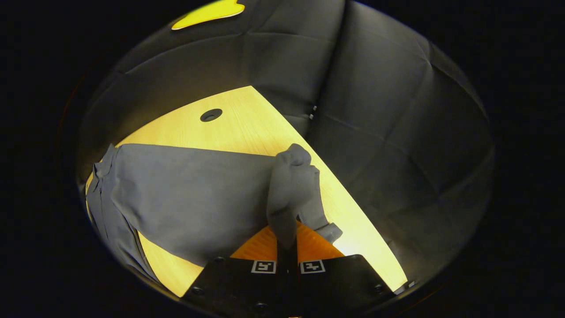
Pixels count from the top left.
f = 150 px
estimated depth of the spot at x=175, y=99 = 0.29 meters
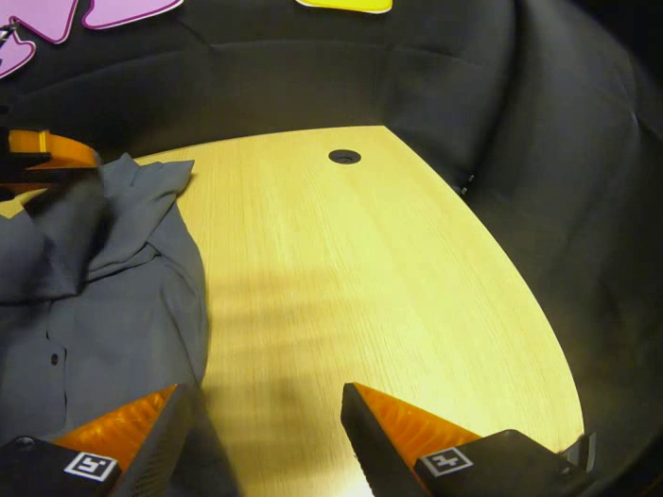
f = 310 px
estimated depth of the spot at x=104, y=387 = 0.19 meters
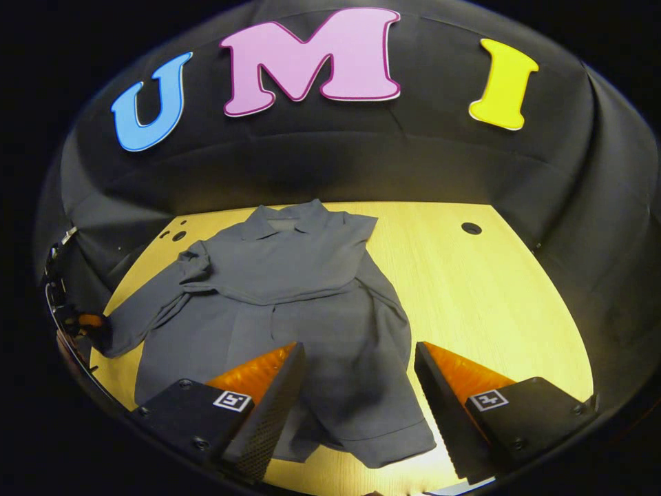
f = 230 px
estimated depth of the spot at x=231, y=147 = 0.45 meters
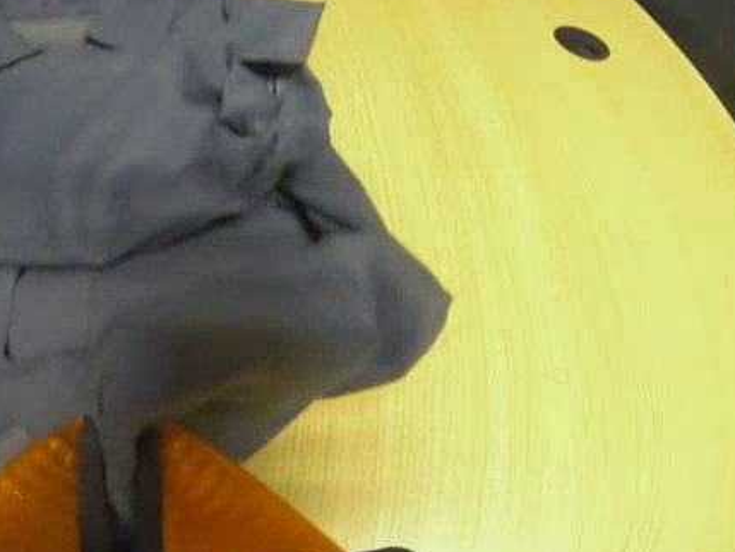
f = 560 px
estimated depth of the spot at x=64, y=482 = 0.10 meters
